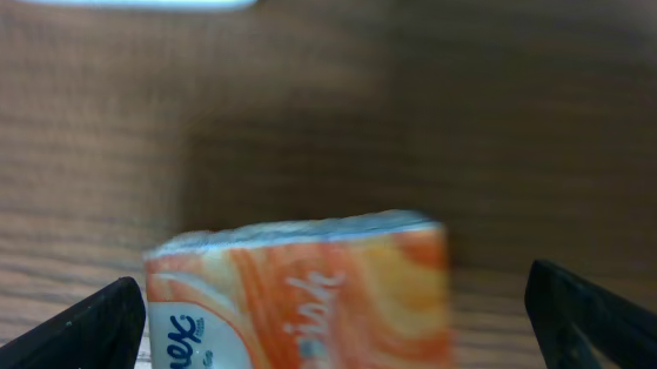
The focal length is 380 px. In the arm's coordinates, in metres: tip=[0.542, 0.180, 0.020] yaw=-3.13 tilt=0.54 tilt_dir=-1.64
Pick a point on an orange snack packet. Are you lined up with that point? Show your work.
Orange snack packet: pixel (289, 299)
Where the gripper would land: (323, 304)
Error right in the image ≈ -0.008 m
Error up in the image ≈ 0.003 m
Image right, in the arm's axes = (cos(yaw), sin(yaw)) = (cos(-3.13), sin(-3.13)) = (-1.000, -0.012)
Image up, in the arm's axes = (-sin(yaw), cos(yaw)) = (0.012, -1.000)
Move = error right × image right + error up × image up = -0.008 × (-1.000, -0.012) + 0.003 × (0.012, -1.000) = (0.008, -0.003) m
New position = tip + move = (0.542, 0.180) + (0.008, -0.003) = (0.550, 0.177) m
Distance to move = √(0.008² + (-0.003)²) = 0.009 m
Lined up (within 0.02 m)? 0.009 < 0.02, so yes
